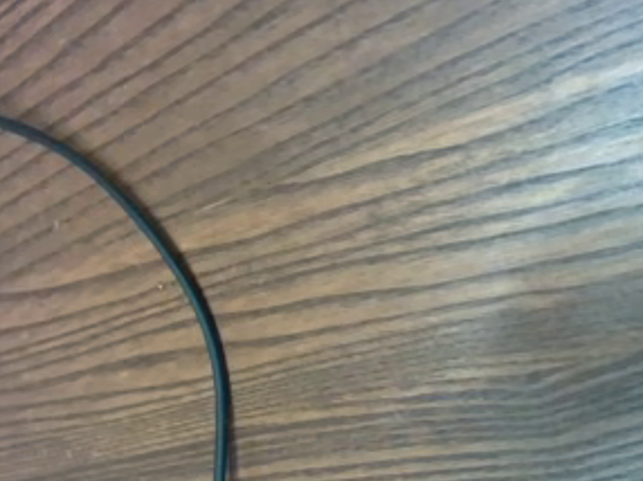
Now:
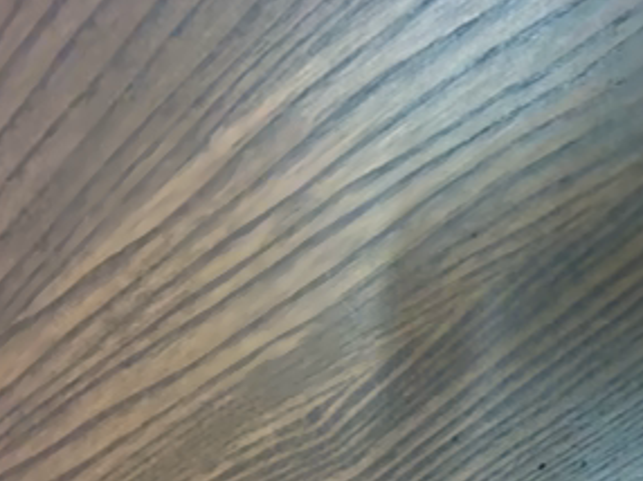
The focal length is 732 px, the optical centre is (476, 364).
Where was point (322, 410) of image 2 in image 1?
[543, 375]
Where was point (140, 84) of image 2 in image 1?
[507, 3]
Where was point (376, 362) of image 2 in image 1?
[619, 351]
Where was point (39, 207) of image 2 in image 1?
[354, 85]
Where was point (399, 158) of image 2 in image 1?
out of view
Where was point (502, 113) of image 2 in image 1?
out of view
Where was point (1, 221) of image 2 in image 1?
[311, 85]
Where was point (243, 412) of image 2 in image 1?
[465, 348]
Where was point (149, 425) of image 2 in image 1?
[367, 325]
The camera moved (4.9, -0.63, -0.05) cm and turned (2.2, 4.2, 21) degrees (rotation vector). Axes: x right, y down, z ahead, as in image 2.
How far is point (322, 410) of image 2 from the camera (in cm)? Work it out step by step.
Same point in image 1: (543, 375)
Lens distortion: small
Corrected for the turn = (543, 375) rotated by (-2.2, -4.2, -21) degrees = (495, 387)
Disparity in x = 495 − 322 = 173 px
Pixels from centre = 495 − 476 = 19 px
Depth = (focal length × move right − pixels from centre × move ahead) ÷ disparity = (732 × 4.9 − 19 × (-0.05)) ÷ 173 = (3586.8 − (-0.95)) ÷ 173 = 3587.75 ÷ 173 = 20.7 cm
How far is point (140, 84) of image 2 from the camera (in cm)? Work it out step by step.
Same point in image 1: (507, 3)
Lens distortion: small
Corrected for the turn = (507, 3) rotated by (-2.2, -4.2, -21) degrees = (330, 57)
Disparity in x = 330 − 140 = 190 px
Pixels from centre = 330 − 476 = -146 px
Depth = (focal length × move right − pixels from centre × move ahead) ÷ disparity = (732 × 4.9 − (-146) × (-0.05)) ÷ 190 = (3586.8 − 7.3) ÷ 190 = 3579.5 ÷ 190 = 18.8 cm
